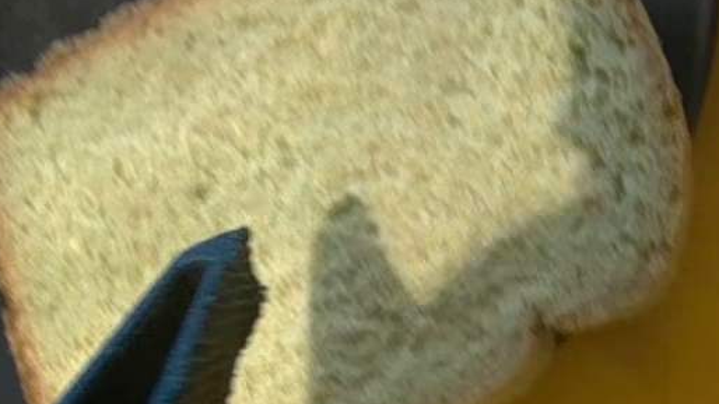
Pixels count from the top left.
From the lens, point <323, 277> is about 162 mm away.
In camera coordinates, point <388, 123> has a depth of 164 mm.
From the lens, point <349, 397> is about 156 mm away.
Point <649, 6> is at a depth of 165 mm.
